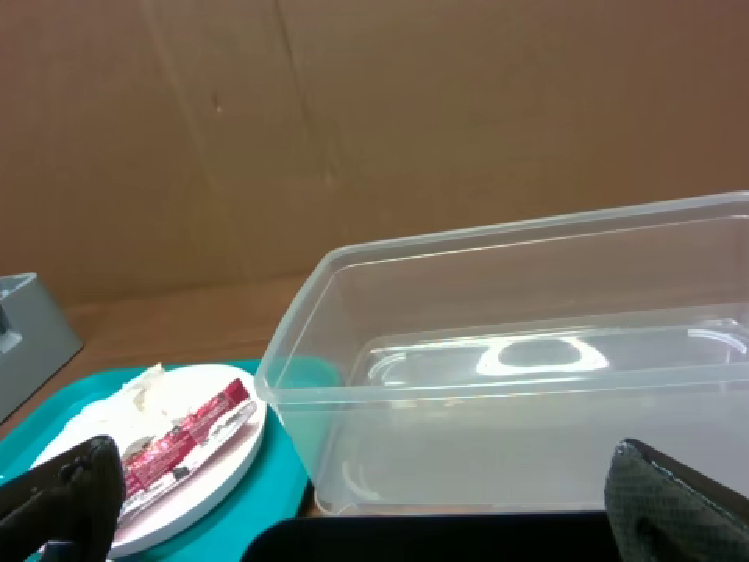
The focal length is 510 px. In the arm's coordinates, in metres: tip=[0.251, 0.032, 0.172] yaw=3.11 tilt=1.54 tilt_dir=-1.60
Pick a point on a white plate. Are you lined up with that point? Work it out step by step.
White plate: at (191, 500)
Spot straight below the gripper: below the image
Offset right in the image ≈ -0.160 m
Offset up in the image ≈ 0.169 m
Image right, in the arm's axes = (cos(yaw), sin(yaw)) = (cos(3.11), sin(3.11)) = (-1.000, 0.032)
Image up, in the arm's axes = (-sin(yaw), cos(yaw)) = (-0.032, -1.000)
Move = offset right × image right + offset up × image up = -0.160 × (-1.000, 0.032) + 0.169 × (-0.032, -1.000) = (0.155, -0.174) m
Target = tip + move = (0.251, 0.032) + (0.155, -0.174) = (0.406, -0.142) m
Distance to move = √(0.155² + (-0.174)²) = 0.233 m
Lined up (within 0.02 m)? 0.233 ≥ 0.02, so no
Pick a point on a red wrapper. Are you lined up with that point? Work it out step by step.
Red wrapper: at (145, 467)
Spot straight below the gripper: below the image
Offset right in the image ≈ -0.189 m
Offset up in the image ≈ 0.182 m
Image right, in the arm's axes = (cos(yaw), sin(yaw)) = (cos(3.11), sin(3.11)) = (-1.000, 0.032)
Image up, in the arm's axes = (-sin(yaw), cos(yaw)) = (-0.032, -1.000)
Move = offset right × image right + offset up × image up = -0.189 × (-1.000, 0.032) + 0.182 × (-0.032, -1.000) = (0.183, -0.188) m
Target = tip + move = (0.251, 0.032) + (0.183, -0.188) = (0.434, -0.156) m
Distance to move = √(0.183² + (-0.188)²) = 0.262 m
Lined up (within 0.02 m)? 0.262 ≥ 0.02, so no
